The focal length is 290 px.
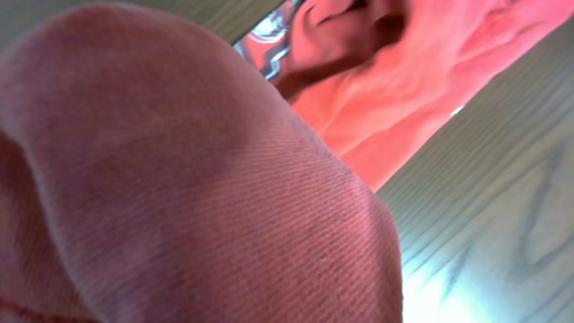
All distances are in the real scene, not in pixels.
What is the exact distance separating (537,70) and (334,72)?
0.177m

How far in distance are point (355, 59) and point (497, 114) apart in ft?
0.422

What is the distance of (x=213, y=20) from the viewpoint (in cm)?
22.7

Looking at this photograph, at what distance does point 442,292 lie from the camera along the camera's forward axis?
225 millimetres

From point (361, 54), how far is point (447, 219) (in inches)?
5.71

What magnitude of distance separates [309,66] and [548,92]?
20.3 centimetres

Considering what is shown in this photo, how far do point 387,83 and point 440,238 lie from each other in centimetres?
12.7

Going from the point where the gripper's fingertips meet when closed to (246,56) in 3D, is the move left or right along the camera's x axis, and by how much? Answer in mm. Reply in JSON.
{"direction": "left", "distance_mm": 32}

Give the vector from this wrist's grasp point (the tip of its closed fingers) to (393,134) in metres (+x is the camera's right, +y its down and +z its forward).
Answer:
(0.081, -0.055, 0.130)

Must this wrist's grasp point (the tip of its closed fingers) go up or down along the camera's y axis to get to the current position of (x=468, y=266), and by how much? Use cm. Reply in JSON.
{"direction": "down", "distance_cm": 4.9}

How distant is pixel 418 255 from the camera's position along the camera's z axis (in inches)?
8.89

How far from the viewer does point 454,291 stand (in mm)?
226

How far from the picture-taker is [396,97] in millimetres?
212

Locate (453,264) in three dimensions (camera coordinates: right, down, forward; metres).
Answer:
(0.129, 0.080, 0.227)

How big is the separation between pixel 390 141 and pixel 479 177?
81 millimetres

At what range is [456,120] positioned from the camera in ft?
0.770

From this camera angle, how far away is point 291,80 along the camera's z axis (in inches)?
8.68

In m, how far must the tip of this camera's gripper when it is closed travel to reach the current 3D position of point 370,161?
0.147

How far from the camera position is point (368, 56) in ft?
0.699

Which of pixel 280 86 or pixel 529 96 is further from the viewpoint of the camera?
pixel 529 96

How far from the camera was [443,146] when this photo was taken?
0.233m

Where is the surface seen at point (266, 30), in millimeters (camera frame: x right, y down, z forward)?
(-18, -103, 227)

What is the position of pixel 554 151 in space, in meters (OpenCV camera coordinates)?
(0.219, -0.009, 0.238)
